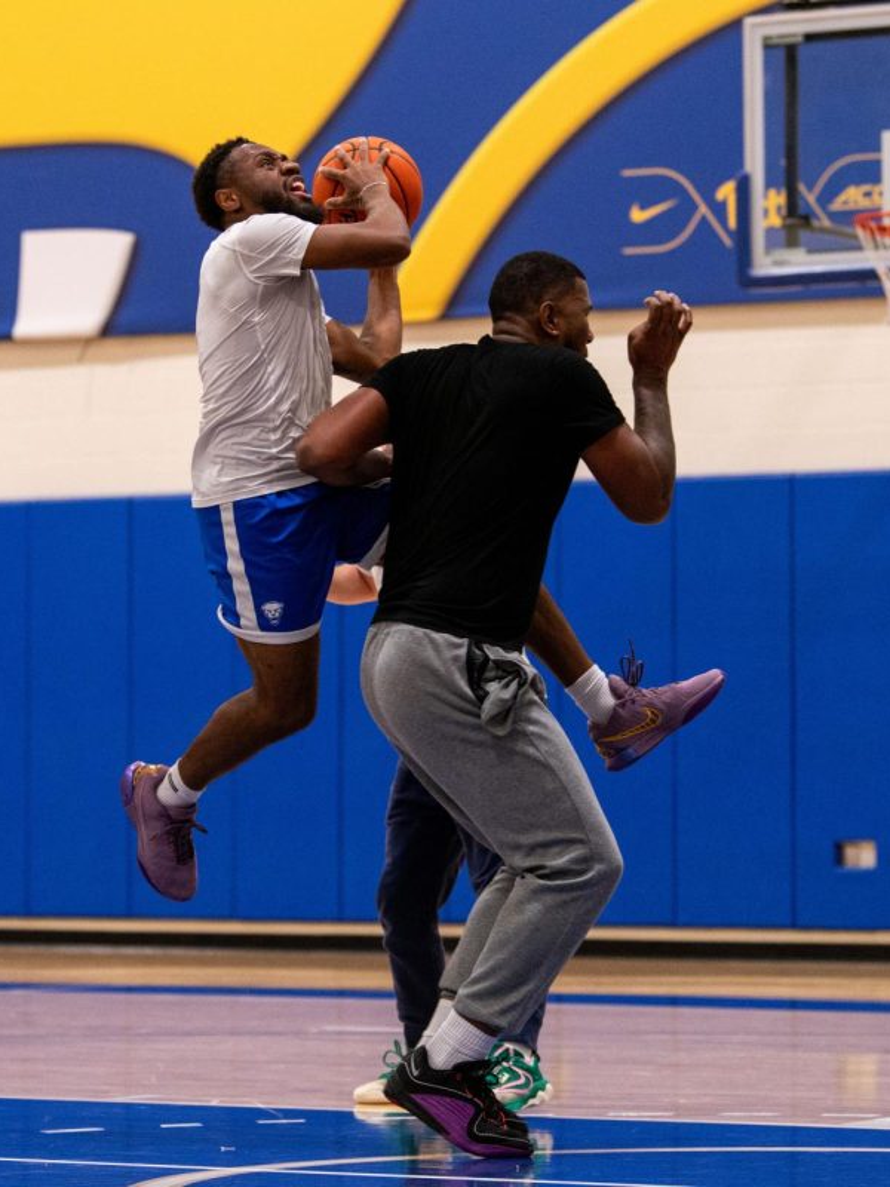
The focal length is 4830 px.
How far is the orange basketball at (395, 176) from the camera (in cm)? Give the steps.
Edge pixels: (311, 181), (422, 181)
Real span ≈ 27.3 cm
Span in pixels = 422 - 311 = 111 px
Depth = focal length * real span / span in pixels = 4830 * 27.3 / 111 = 1187.9 cm
